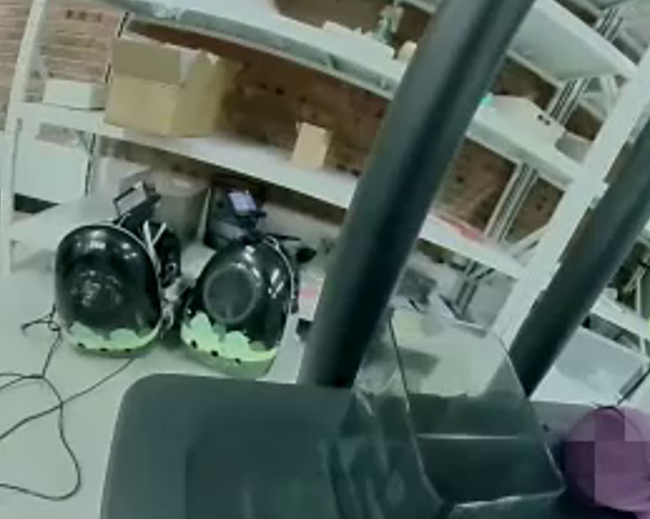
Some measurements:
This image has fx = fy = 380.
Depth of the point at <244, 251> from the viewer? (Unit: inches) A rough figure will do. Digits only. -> 48
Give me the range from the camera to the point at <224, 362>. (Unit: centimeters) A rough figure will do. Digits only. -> 119
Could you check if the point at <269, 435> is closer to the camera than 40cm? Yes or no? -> Yes
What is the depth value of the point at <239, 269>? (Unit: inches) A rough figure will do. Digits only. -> 47
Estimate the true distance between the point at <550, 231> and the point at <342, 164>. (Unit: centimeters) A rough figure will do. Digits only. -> 104
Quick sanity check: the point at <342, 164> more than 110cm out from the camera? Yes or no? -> Yes
